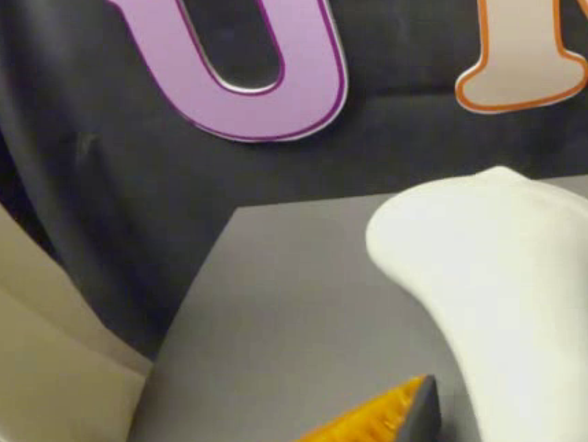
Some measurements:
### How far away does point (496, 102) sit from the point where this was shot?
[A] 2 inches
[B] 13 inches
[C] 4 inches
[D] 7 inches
B

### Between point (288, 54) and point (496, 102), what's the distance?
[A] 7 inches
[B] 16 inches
A

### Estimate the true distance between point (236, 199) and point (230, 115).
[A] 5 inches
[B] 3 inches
A

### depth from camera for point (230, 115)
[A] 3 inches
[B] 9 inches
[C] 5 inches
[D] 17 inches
D

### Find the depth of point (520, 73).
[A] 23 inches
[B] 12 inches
B

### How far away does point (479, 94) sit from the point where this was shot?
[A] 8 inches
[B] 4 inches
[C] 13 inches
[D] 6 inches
C

